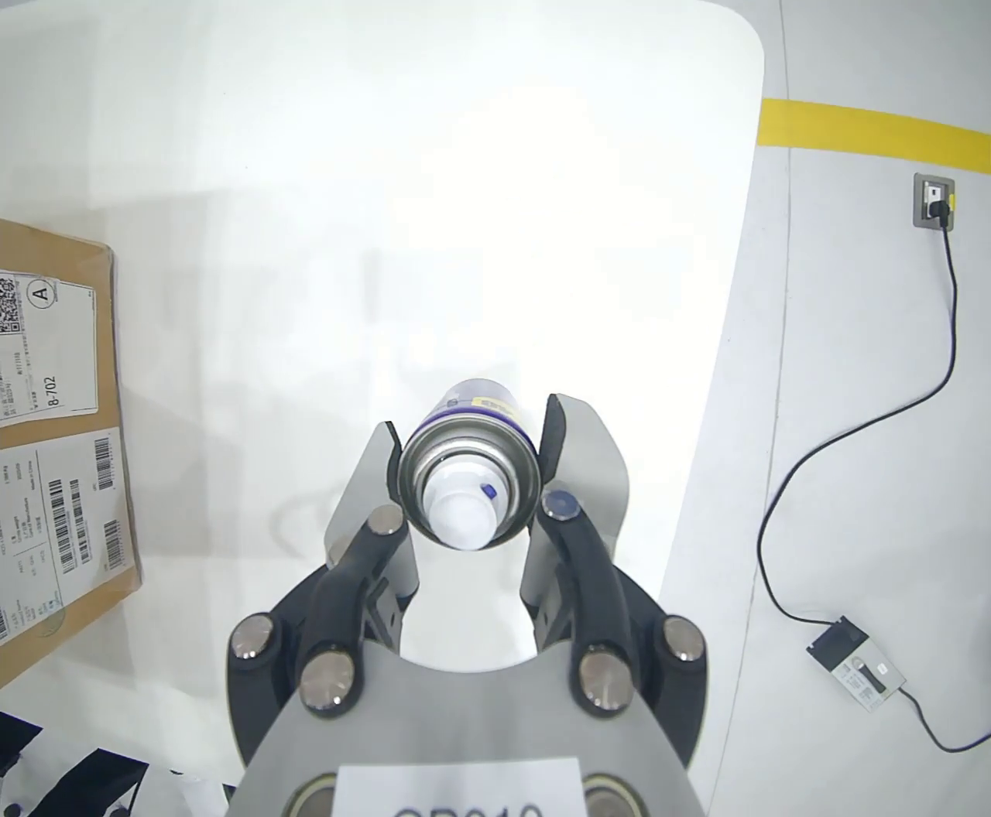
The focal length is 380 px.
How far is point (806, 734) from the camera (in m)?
0.869
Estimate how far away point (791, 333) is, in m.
0.727
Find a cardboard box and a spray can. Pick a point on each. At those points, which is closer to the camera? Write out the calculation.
Cardboard box: at (66, 531), depth ≈ 20.6 cm
Spray can: at (469, 472), depth ≈ 9.2 cm
Compare the depths: 9.2 < 20.6
Closer to the camera: spray can
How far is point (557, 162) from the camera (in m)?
0.197
